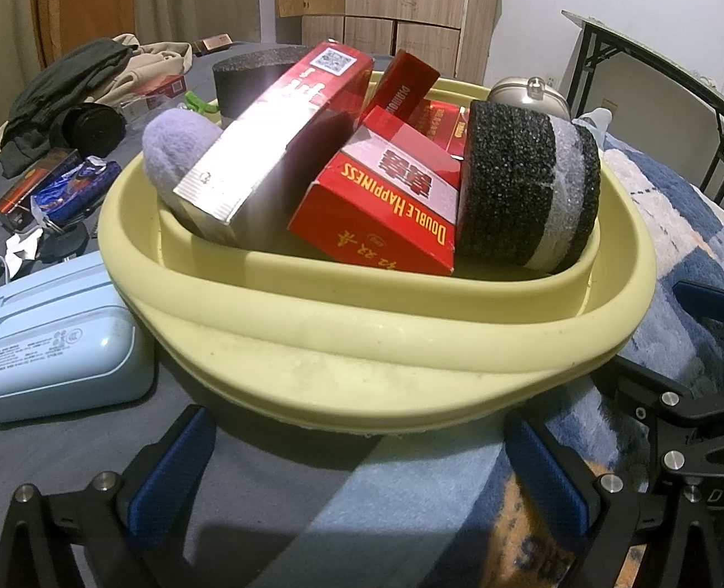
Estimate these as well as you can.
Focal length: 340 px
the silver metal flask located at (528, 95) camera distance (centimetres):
12.9
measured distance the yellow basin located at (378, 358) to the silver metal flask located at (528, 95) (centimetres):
14.6
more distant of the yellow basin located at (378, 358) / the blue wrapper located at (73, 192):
blue wrapper
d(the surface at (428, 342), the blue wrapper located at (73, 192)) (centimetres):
24.8
